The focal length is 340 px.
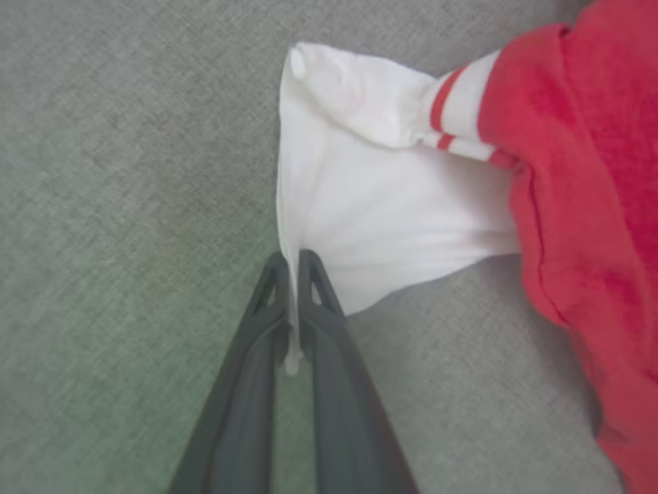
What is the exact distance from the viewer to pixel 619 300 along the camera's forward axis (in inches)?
3.55

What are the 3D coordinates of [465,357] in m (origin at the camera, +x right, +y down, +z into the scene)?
(0.045, 0.036, 0.112)

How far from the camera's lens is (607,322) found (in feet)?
0.30

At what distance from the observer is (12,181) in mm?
92

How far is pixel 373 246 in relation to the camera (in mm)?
107

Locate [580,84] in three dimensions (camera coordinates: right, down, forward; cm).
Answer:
(6.1, -4.0, 8.0)

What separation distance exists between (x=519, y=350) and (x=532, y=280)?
0.117ft

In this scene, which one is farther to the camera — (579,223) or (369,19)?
(369,19)

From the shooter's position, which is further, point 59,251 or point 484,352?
point 484,352

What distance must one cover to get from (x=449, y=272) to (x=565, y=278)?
0.03 metres

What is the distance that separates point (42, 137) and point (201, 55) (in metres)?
0.06

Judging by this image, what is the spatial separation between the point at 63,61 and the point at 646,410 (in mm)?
205

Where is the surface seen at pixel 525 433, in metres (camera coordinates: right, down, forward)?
(0.067, 0.064, 0.117)

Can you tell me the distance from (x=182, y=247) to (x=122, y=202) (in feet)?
0.07

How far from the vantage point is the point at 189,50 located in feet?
0.33

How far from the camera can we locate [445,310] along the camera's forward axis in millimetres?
111

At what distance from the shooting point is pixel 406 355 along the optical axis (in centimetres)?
10.8

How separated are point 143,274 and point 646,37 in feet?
0.47

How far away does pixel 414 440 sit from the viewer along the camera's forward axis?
10.9 centimetres

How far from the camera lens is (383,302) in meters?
0.11
